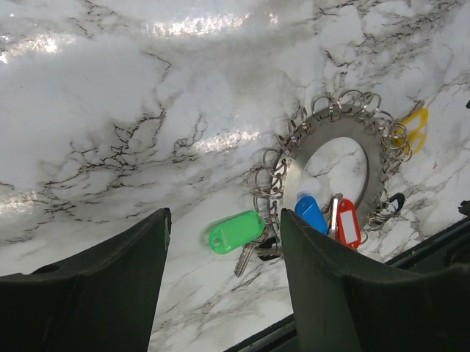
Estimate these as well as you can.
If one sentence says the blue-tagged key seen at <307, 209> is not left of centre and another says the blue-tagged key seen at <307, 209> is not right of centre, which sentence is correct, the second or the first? the first
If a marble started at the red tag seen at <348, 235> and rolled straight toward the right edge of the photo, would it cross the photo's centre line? no
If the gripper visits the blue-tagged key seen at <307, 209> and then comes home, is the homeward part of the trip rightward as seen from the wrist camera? no
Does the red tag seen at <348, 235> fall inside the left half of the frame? no
